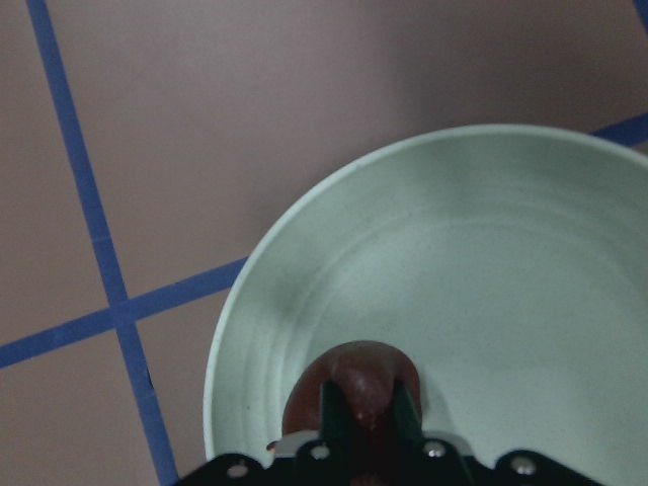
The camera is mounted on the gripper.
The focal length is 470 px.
Locate a brown bun with one point. Not visible? Then just say 'not visible'.
column 350, row 367

How much distance lies between the point at column 523, row 82 and the point at column 432, row 57, point to point, in inches? Digits only.
1.6

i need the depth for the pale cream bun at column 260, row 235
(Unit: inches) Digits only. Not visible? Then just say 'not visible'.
not visible

